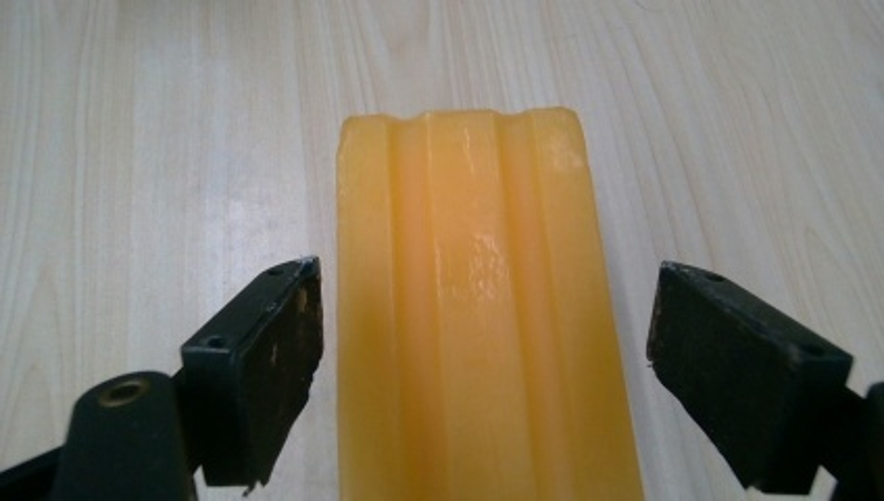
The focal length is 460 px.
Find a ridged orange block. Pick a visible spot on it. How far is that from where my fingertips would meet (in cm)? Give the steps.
Where the fingertips would meet: at (477, 276), depth ≈ 11.2 cm
Ridged orange block: at (482, 408), depth ≈ 10.8 cm
Ahead = object depth - fingertip depth = 10.8 - 11.2 = -0.4 cm
Right of the fingertips ≈ 0.1 cm
Down from the fingertips ≈ 3.1 cm
Total distance = √(ahead² + right² + down²) = √((-0.4)² + 0.1² + 3.1²) = 3.1 cm
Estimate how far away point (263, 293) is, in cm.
7.9
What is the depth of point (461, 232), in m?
0.120
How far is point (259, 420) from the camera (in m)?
0.069
